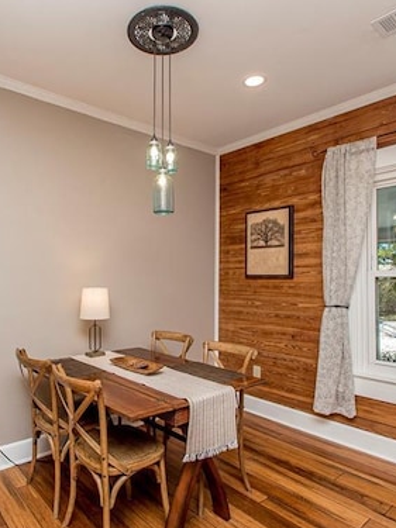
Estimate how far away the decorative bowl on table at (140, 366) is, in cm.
236.9
